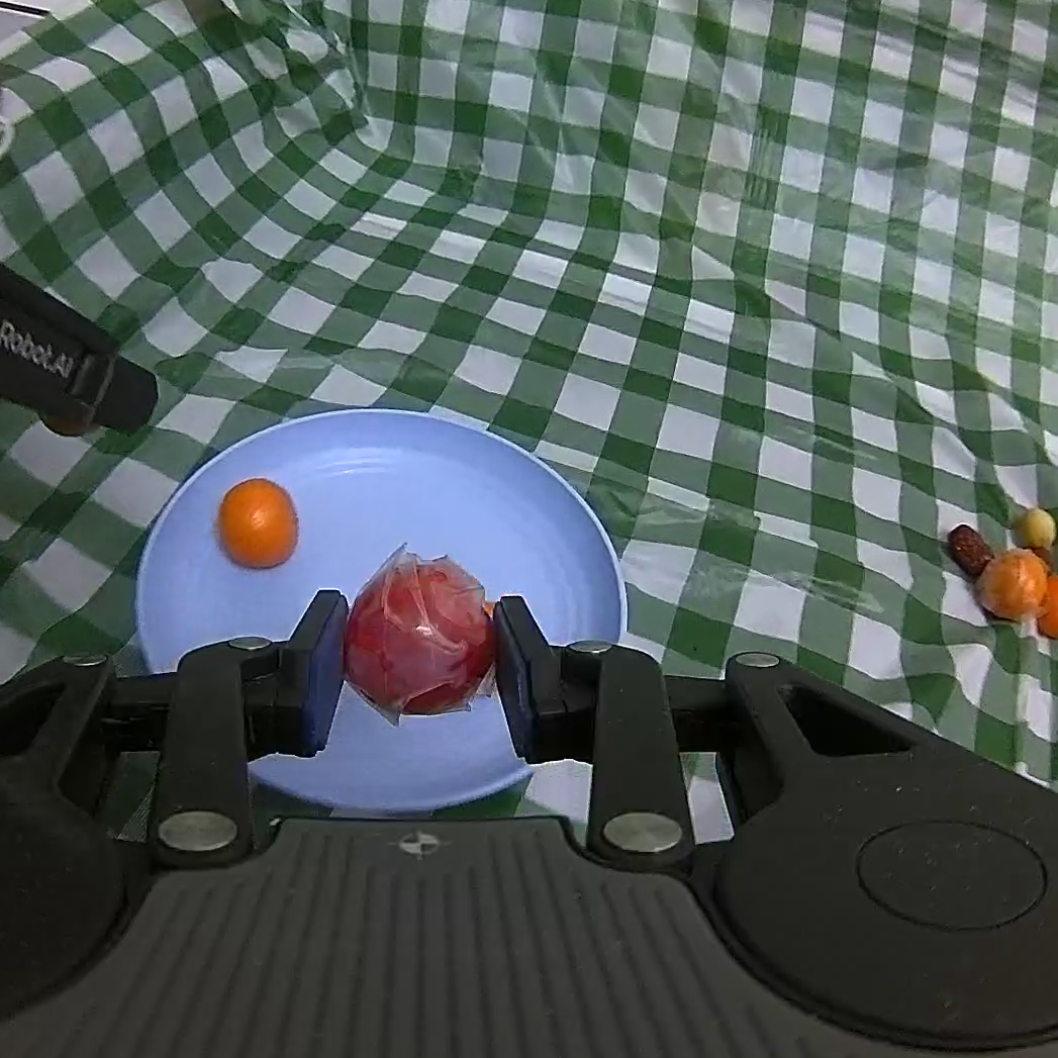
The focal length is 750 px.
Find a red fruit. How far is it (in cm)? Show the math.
Location: (419, 641)
Edge pixels: (419, 561), (419, 713)
Apparent size = 713 - 561 = 152 px
Actual size: about 2.8 cm
Distance from the camera = focal length * actual size / apparent size = 750 * 2.8 / 152 = 13.8 cm
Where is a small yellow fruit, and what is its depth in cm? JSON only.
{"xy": [1037, 532], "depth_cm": 35.1}
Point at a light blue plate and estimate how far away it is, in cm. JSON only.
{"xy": [375, 481], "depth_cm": 36.5}
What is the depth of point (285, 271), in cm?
49.2
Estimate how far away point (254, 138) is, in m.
0.533
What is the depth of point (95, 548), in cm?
32.4
